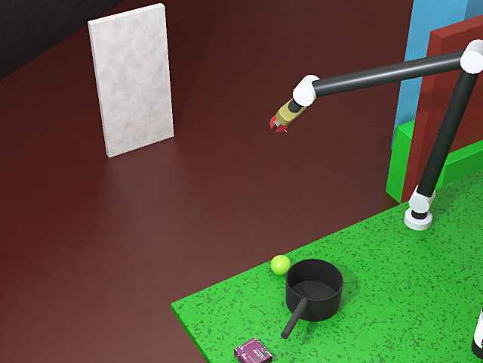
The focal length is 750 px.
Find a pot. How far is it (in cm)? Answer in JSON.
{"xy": [312, 286], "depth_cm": 232.2}
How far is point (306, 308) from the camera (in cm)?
218.6
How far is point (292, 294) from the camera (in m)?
2.191
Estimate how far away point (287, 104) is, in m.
2.448
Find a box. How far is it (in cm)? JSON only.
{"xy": [253, 352], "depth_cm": 209.6}
